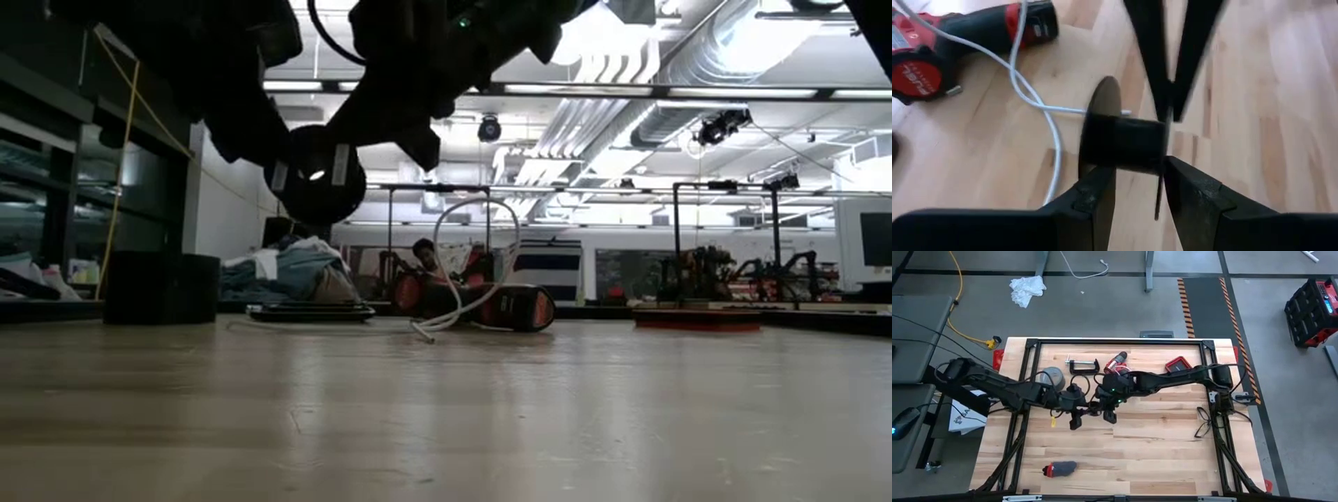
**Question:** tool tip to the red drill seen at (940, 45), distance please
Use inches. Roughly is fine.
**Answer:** 9 inches

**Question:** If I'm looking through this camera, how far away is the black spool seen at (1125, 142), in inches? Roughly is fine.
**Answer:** 4 inches

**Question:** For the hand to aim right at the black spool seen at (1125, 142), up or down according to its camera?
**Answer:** Up

